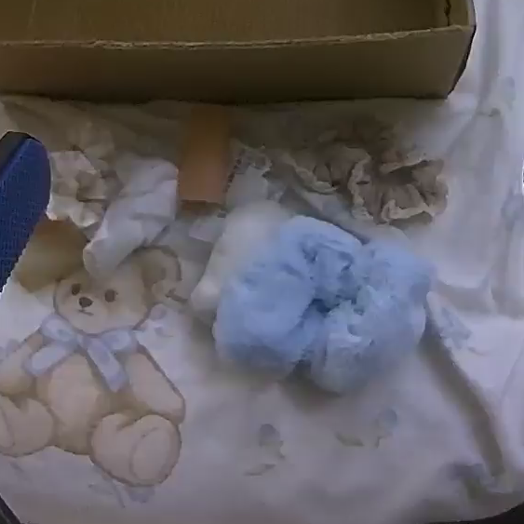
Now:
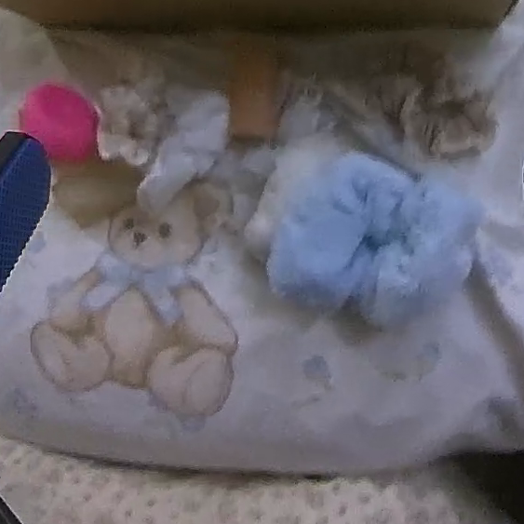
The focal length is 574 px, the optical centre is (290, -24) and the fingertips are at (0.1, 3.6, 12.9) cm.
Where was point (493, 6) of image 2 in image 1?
[441, 76]
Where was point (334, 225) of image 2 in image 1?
[283, 287]
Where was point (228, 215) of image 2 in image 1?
[175, 282]
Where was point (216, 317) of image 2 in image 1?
[163, 383]
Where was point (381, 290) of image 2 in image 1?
[332, 351]
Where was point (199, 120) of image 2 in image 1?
[148, 186]
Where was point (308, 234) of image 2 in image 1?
[256, 296]
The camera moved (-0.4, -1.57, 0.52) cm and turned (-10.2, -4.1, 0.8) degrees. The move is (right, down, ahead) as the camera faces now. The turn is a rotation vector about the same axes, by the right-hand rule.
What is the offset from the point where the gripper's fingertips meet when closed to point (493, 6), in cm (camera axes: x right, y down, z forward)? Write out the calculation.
In image 1: (441, 76)
Lens distortion: small
Without the rotation = (441, 76) rotated by (10.2, 4.1, -0.8) degrees = (484, -29)
Shift in y = -29 - 6 = -35 px
Pixels from centre = -29 - (-24) = -5 px
Depth = (focal length * move down - pixels from centre * move ahead) / shift = (574 * (-1.57) - (-5) * 0.52) / (-35) = (-901.18 - (-2.6)) / (-35) = -898.58 / (-35) = 25.7 cm
Right of the camera: about 9.5 cm
Down from the camera: about 1.4 cm
Offset = (right, down, depth) - fingertips = (9.5, 1.4, 25.7) - (0.1, 3.6, 12.9) = (9.4, -2.2, 12.8) cm
If I closed now, would that point be between the fingertips? no
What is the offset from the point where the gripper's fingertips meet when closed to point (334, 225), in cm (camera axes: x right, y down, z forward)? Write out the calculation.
In image 1: (283, 287)
Lens distortion: too large to triangulate
Depth: about 21.1 cm
Right of the camera: about 1.7 cm
Down from the camera: about 9.8 cm
Offset = (right, down, depth) - fingertips = (1.7, 9.8, 21.1) - (0.1, 3.6, 12.9) = (1.6, 6.2, 8.2) cm
If I closed now, would that point be between the fingertips? no
